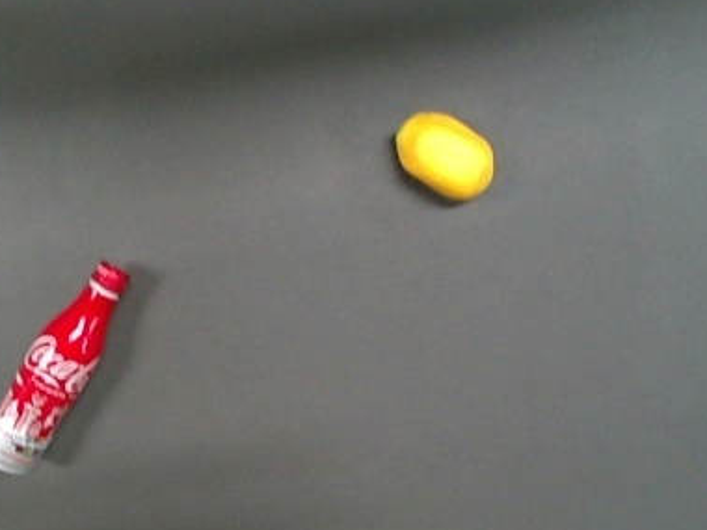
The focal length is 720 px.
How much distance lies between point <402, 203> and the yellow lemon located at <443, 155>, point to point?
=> Approx. 0.062 metres.
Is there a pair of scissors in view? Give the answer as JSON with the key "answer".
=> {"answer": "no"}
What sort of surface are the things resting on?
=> A plain, dark grey surface
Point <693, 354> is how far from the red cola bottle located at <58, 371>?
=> Approx. 0.507 metres.
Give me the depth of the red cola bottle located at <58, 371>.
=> Approx. 0.541 metres.
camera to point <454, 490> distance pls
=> Approx. 0.598 metres.
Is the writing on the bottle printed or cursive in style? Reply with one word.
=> Cursive
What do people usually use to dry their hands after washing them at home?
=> A towel
